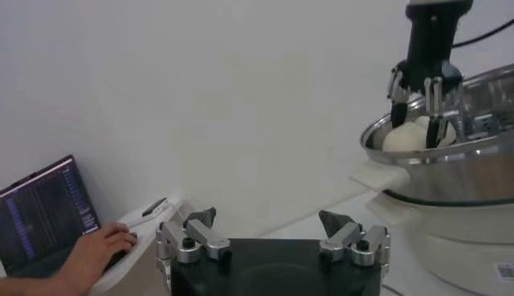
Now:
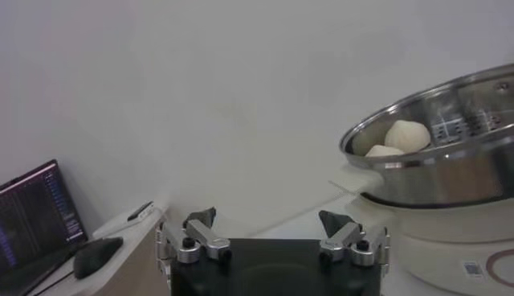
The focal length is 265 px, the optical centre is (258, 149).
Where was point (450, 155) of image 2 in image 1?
[482, 151]
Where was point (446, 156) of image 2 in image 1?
[478, 151]
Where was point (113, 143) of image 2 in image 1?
[128, 139]
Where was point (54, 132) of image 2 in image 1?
[71, 127]
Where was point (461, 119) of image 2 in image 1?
[490, 115]
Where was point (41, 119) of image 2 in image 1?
[58, 115]
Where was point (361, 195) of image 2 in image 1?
[384, 192]
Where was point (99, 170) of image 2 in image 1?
[114, 165]
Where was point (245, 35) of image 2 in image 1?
[260, 30]
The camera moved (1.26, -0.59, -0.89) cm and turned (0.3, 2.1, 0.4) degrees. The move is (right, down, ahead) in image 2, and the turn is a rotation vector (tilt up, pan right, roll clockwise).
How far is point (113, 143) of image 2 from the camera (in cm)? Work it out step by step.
Match in image 1: (128, 139)
Lens distortion: small
Without the rotation = (128, 139) rotated by (-0.3, -2.1, -0.4) degrees = (116, 141)
Parallax in x = 116 − 113 = 3 px, too small to triangulate
Depth ≈ 73.1 cm
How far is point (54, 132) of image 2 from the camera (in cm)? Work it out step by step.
Match in image 1: (71, 127)
Lens distortion: small
Without the rotation = (71, 127) rotated by (-0.3, -2.1, -0.4) degrees = (56, 129)
Parallax in y = 129 − 132 = -3 px, too small to triangulate
Depth ≈ 73.1 cm
